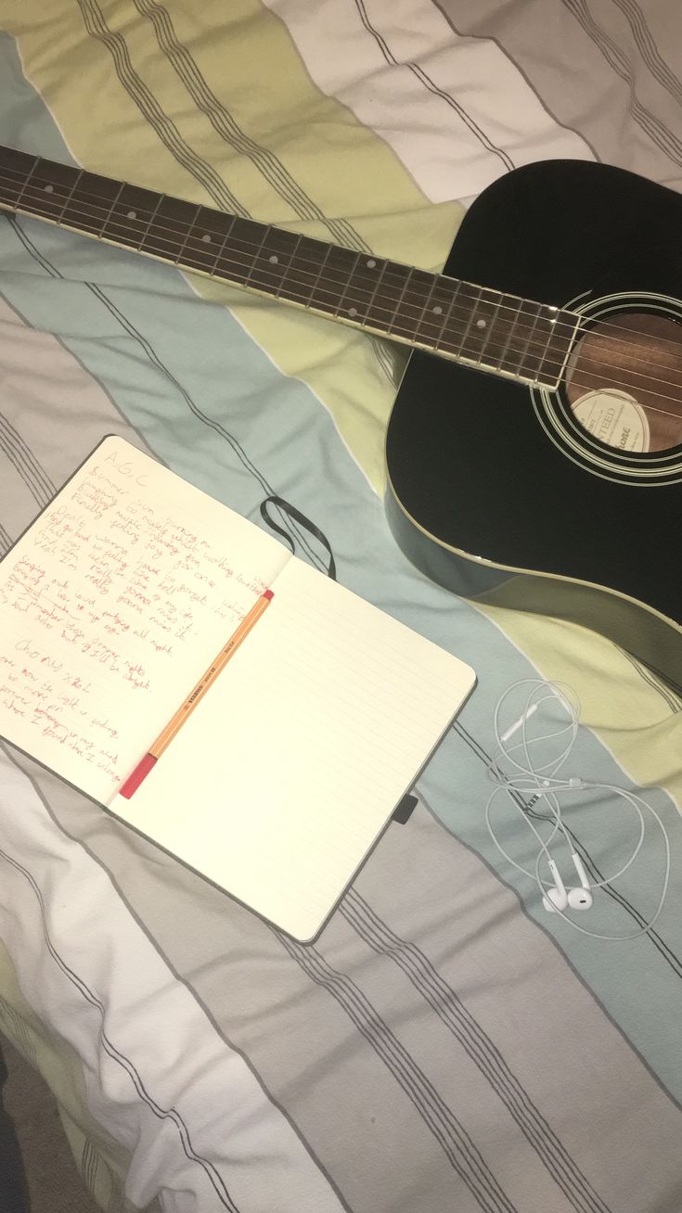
Query: How far does the camera sit from the white earbuds at (x=548, y=792) in mm? No need to be exact.
Result: 722mm
Query: The label inside sound hole at (x=613, y=418) is how far from the camera in mm? No need to be exact.
Result: 750mm
Query: Give the depth of the orange pen relative to the camera. [mm] No need to be exact.
Result: 709mm
Query: Distance of the guitar fret at (x=528, y=345) from the lens in mm? No need to be exact.
Result: 743mm
